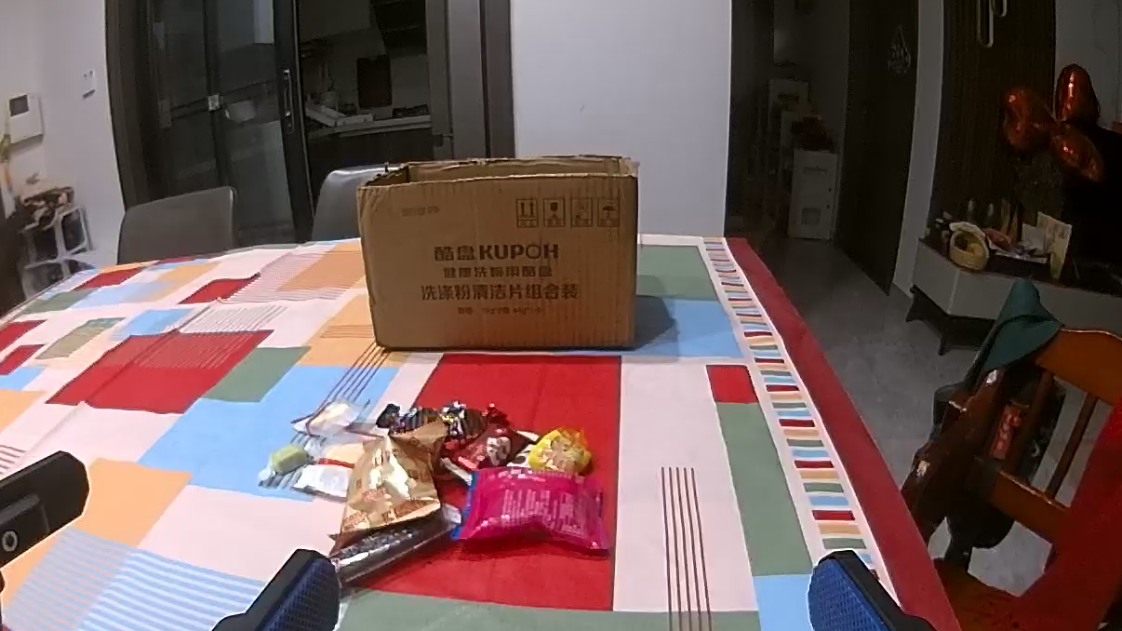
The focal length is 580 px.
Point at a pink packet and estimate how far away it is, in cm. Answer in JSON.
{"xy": [537, 503], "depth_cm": 29.5}
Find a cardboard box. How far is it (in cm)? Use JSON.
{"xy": [511, 255], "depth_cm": 45.7}
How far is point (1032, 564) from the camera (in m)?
1.050
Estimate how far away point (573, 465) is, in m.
0.342
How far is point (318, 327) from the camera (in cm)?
56.9
